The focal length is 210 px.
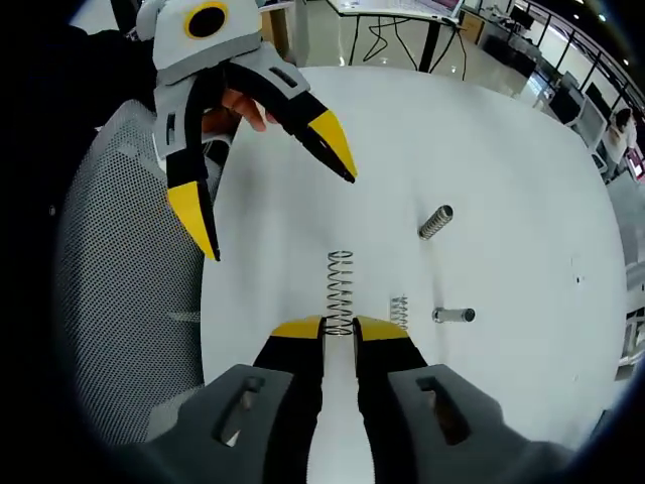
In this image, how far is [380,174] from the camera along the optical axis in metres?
0.254

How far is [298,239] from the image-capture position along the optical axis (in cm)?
22.3

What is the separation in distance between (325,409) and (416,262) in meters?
0.176

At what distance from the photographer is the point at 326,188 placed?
24.7 cm

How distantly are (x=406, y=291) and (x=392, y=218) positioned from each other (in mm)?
82

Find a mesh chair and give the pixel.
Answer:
(121, 303)

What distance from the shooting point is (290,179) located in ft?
0.832

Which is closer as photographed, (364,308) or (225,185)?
(364,308)

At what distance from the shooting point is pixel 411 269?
207 mm

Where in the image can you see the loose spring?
[339,288]

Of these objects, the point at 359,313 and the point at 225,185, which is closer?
the point at 359,313

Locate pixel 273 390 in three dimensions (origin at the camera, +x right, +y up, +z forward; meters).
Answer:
(-0.017, -0.046, 0.049)

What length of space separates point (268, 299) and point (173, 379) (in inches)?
6.52

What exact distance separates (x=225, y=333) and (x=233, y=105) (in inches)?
8.95

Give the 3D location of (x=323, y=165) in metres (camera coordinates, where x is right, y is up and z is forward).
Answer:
(-0.010, 0.086, 0.261)

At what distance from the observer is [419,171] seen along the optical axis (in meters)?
0.256

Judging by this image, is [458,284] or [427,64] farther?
[427,64]

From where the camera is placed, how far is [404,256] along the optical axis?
21.3cm

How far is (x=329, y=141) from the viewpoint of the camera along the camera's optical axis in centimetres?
12.5
